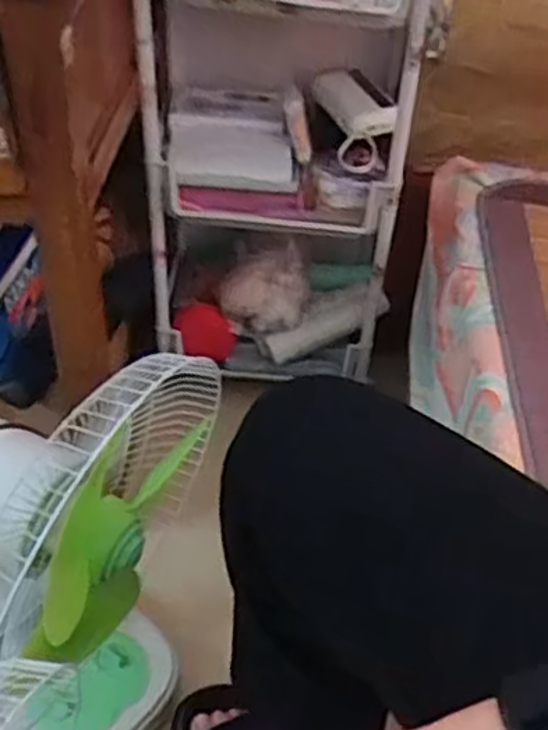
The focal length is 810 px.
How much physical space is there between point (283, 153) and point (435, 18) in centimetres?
23.7

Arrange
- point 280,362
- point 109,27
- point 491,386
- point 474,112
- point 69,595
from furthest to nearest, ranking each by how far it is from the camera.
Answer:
point 280,362 > point 474,112 > point 109,27 > point 491,386 > point 69,595

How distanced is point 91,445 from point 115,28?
409 mm

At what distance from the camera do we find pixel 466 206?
93.1 centimetres

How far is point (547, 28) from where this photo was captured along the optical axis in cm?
84.0

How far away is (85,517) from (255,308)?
0.529 meters

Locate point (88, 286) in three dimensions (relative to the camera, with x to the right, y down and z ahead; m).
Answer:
(-0.169, -0.071, 0.758)

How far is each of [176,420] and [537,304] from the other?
1.257ft

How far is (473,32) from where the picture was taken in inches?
33.85

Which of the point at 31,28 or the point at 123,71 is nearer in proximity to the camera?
the point at 31,28

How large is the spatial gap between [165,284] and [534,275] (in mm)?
453

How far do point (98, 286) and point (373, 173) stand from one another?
0.361 metres

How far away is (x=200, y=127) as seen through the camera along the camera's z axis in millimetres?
984

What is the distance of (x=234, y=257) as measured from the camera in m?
1.102

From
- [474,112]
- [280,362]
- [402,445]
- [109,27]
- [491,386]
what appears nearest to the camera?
[402,445]

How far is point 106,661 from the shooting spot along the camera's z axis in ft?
2.684

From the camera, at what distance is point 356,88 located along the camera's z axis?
0.977 meters

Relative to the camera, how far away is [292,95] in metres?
0.965

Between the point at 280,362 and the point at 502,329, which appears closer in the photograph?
the point at 502,329

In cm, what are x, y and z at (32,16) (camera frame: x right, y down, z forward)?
(-16.5, -23.9, 58.0)

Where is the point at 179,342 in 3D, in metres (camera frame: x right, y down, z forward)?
(-0.128, -0.030, 1.117)

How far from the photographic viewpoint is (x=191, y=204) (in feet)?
3.215
